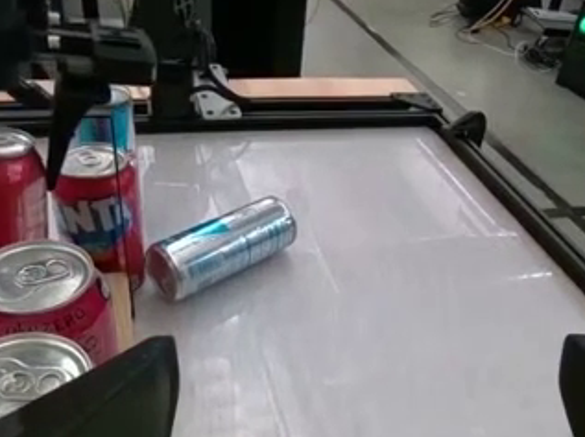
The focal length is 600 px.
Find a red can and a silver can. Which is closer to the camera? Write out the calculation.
Red can: pixel (35, 283), depth: about 27.2 cm
Silver can: pixel (196, 259), depth: about 49.5 cm
Compare the depths: 27.2 < 49.5
Closer to the camera: red can
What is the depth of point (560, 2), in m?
4.52
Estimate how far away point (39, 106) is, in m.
0.74
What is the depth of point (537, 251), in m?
0.64
